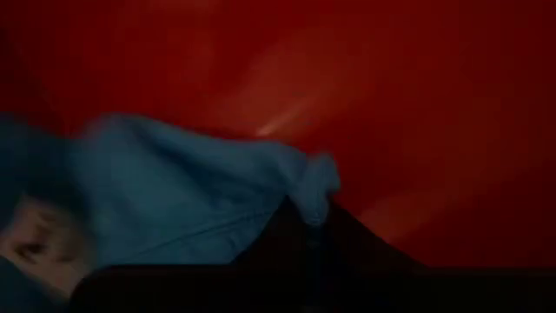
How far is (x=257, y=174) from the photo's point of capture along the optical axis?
135 millimetres

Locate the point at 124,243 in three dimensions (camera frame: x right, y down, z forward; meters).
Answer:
(-0.080, 0.044, 0.144)

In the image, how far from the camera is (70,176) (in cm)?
15.1

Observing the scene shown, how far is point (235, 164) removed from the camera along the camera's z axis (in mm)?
137

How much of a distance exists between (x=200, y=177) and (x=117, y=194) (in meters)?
0.044

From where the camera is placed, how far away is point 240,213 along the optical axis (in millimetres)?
137

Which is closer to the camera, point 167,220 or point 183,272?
point 183,272

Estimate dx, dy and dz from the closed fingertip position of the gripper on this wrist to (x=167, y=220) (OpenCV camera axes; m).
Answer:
(-0.067, 0.013, 0.033)

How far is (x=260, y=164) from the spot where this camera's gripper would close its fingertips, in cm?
3.5

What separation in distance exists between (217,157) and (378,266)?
0.097m

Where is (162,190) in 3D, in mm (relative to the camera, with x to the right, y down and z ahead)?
(-59, 16, 142)

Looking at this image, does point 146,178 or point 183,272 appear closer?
point 183,272

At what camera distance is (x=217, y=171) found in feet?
0.458

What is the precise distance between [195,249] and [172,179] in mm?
37

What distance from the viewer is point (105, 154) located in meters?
0.147

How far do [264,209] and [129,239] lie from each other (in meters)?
0.073

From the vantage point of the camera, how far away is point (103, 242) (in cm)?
14.6

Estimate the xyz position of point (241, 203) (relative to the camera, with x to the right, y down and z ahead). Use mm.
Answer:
(-19, 22, 138)

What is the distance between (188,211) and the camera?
14.0cm

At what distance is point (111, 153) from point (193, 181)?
47 millimetres

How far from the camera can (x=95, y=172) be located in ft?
0.482

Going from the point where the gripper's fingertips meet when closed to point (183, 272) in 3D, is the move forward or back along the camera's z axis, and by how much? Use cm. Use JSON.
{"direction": "back", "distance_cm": 7.4}
